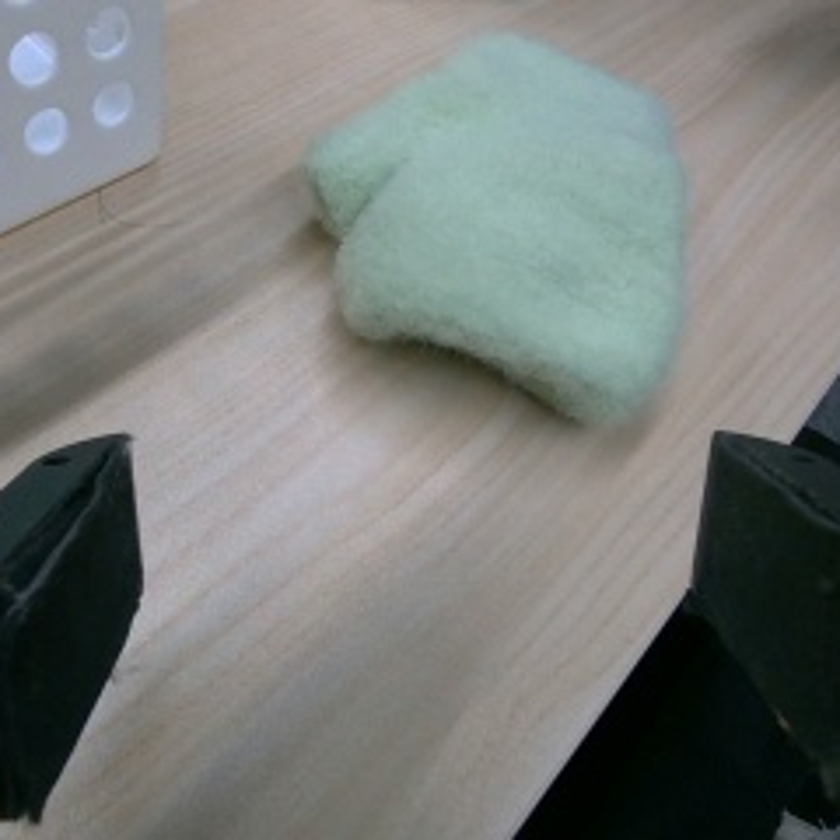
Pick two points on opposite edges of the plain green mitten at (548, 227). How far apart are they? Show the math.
Actual size ≈ 8.3 cm
Opposite edges: (323, 140), (682, 279)
Size in pixels = √((682 − 323)² + (279 − 140)²) = 385 px
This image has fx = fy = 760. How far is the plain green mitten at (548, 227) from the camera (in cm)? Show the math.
Depth = focal length × actual size ÷ size in pixels = 760 × 8.3 ÷ 385 = 16.4 cm
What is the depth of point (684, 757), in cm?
19.8
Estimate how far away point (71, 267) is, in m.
0.15
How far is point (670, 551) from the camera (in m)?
0.14
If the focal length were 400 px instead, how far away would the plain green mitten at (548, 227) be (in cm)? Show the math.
Depth = focal length × actual size ÷ size in pixels = 400 × 8.3 ÷ 385 = 8.6 cm
